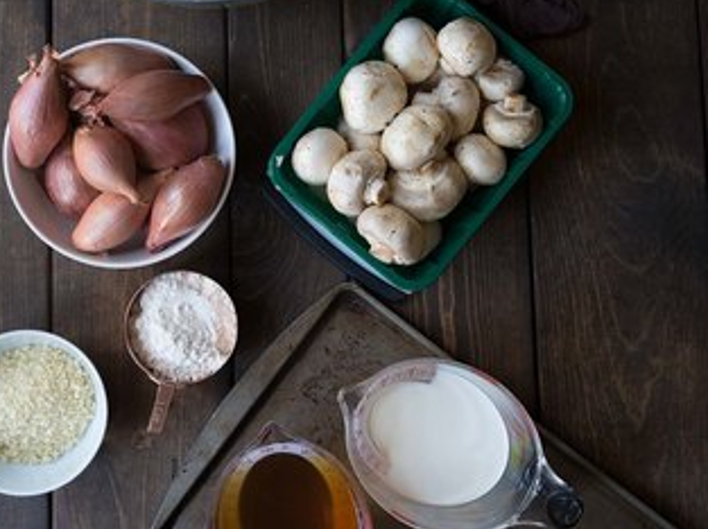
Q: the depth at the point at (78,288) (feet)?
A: About 4.0 feet.
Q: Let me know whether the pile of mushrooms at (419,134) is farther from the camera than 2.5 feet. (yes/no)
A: Yes.
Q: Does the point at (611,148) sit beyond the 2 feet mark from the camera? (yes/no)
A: Yes.
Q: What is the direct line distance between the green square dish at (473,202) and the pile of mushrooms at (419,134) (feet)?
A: About 0.2 feet.
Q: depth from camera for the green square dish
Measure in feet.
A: About 3.9 feet.
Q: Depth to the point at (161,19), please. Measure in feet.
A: About 4.1 feet.
